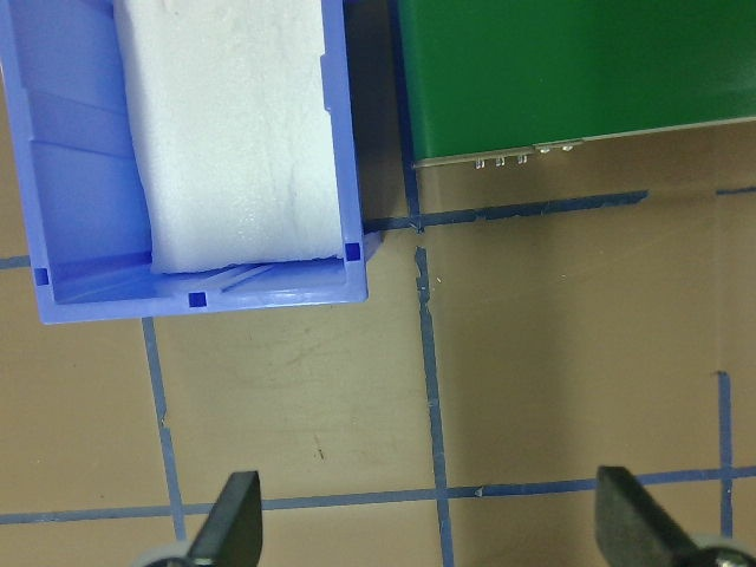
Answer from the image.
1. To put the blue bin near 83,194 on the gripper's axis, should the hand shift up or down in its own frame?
up
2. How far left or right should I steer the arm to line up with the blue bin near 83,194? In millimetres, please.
left 212 millimetres
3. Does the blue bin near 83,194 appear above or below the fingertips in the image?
above
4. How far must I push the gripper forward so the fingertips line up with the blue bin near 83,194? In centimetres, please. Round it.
about 21 centimetres
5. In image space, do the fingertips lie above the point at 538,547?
yes
